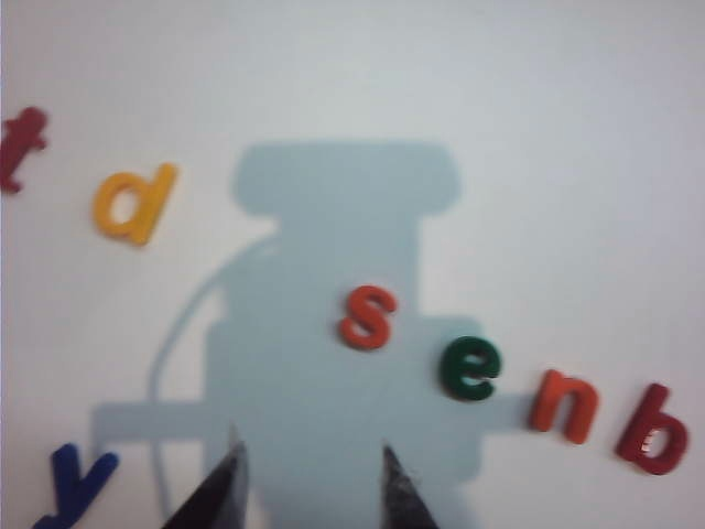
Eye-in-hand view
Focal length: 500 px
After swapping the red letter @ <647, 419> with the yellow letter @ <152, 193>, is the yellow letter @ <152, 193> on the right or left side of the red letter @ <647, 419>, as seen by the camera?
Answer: Right
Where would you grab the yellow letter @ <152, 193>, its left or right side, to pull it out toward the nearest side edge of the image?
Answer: Left
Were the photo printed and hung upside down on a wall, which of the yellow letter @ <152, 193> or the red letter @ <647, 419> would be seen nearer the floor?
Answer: The yellow letter
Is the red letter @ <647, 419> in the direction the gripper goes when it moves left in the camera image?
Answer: No
